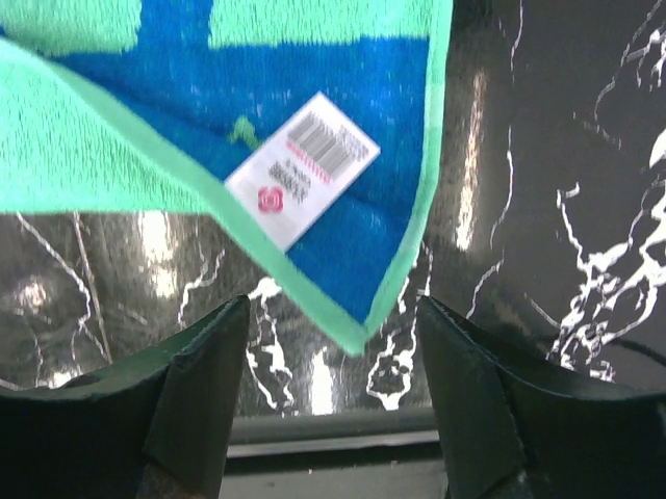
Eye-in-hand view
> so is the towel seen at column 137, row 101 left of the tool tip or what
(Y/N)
Y
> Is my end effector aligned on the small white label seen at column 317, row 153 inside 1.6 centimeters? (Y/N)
N
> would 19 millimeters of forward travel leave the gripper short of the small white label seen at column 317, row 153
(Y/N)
Y
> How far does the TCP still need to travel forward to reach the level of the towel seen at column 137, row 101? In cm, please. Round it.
About 5 centimeters.
